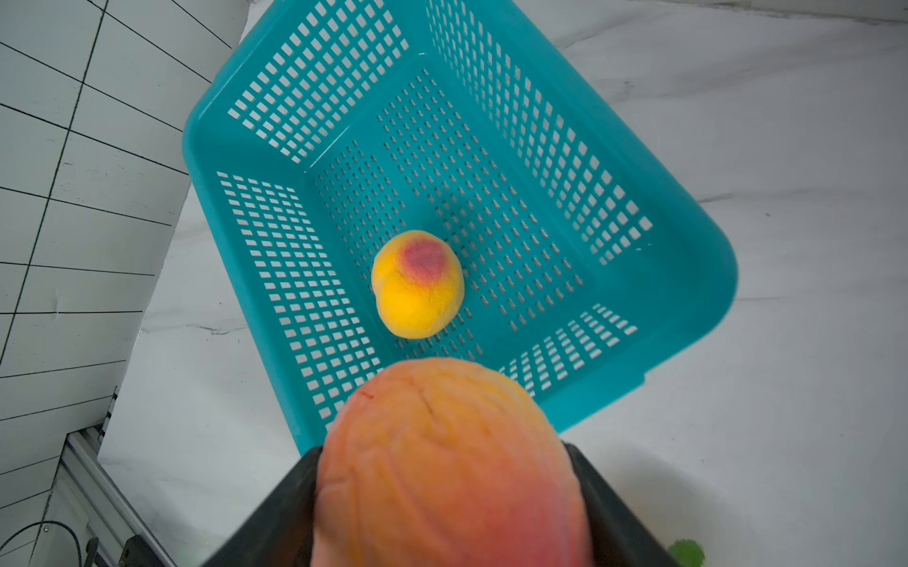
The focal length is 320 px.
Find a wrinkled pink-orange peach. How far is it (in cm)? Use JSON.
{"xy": [449, 483], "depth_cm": 6.1}
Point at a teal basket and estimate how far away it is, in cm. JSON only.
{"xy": [379, 119], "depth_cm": 33.7}
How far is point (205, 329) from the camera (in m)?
0.405
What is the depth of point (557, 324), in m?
0.254
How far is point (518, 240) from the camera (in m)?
0.272
